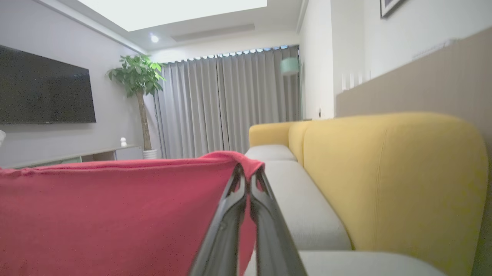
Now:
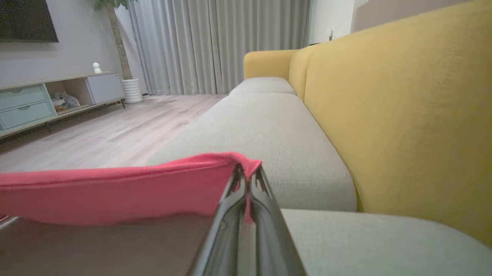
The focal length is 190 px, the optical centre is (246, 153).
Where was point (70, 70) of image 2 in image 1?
[101, 144]
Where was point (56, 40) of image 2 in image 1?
[94, 121]
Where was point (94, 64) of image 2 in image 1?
[122, 139]
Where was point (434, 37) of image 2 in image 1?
[371, 138]
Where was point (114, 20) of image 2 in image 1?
[142, 104]
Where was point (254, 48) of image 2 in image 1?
[257, 121]
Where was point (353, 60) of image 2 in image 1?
[333, 143]
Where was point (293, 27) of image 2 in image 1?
[288, 104]
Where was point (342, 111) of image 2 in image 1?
[331, 177]
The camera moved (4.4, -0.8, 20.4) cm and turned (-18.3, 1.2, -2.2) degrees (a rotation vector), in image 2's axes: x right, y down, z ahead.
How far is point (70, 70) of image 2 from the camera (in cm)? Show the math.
In image 1: (101, 144)
Lens distortion: too large to triangulate
Depth by eye ≈ 209.3 cm
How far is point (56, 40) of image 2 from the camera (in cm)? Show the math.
In image 1: (94, 121)
Lens distortion: too large to triangulate
Depth by eye ≈ 186.9 cm
